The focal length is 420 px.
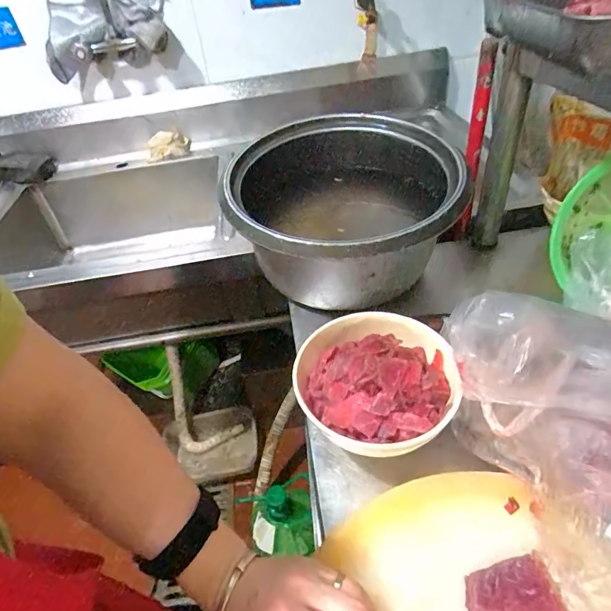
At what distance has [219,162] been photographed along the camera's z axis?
105.8 centimetres

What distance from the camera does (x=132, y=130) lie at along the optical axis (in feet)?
3.438

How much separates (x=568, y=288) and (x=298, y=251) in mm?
343

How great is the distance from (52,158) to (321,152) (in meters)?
0.778

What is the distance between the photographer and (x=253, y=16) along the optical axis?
0.999m

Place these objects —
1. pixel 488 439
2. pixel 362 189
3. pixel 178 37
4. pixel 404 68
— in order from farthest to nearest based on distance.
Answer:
pixel 404 68 → pixel 178 37 → pixel 362 189 → pixel 488 439

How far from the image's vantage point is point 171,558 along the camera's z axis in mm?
318

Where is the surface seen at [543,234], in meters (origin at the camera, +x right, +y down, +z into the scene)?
(0.392, -0.117, 0.704)

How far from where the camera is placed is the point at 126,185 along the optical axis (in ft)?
3.641

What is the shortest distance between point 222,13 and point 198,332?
2.508 ft

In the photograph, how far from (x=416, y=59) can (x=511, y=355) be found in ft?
3.253

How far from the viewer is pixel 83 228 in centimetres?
114.7

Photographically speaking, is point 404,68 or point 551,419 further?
point 404,68

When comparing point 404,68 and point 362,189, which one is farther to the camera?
point 404,68

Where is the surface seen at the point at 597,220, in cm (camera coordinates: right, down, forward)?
(38.9, -11.5, 57.0)

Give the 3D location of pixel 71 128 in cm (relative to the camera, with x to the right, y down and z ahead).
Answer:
(-59.8, -45.2, 104.6)

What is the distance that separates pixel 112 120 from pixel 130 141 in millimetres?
66

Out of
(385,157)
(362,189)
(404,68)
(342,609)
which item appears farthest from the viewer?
(404,68)

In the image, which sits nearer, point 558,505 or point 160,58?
point 558,505

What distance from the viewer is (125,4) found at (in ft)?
2.956

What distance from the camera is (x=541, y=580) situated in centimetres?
31.0

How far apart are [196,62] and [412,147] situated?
67.5 cm

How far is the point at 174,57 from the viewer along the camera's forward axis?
99.9 cm
